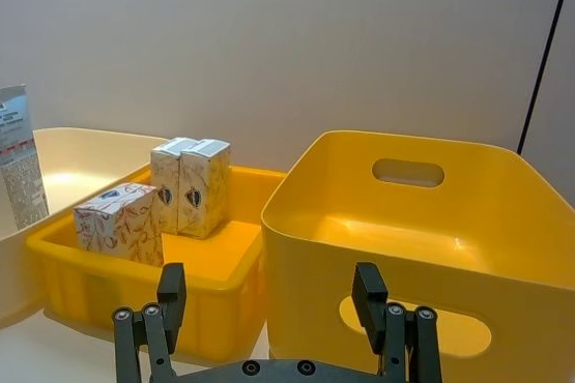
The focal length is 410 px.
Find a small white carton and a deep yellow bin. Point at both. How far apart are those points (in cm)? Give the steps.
Small white carton: pixel (115, 223), depth ≈ 29.3 cm
Deep yellow bin: pixel (467, 233), depth ≈ 47.2 cm
Offset in the image plane ≈ 35.4 cm
Depth offset = 47.2 - 29.3 = 17.9 cm
Total distance = √(offset in the image plane² + depth offset²) = √(35.4² + 17.9²) = 39.7 cm
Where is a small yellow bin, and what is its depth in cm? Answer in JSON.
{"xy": [88, 283], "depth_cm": 30.7}
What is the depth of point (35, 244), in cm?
31.2
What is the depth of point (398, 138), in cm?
47.5
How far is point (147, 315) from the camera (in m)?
0.14
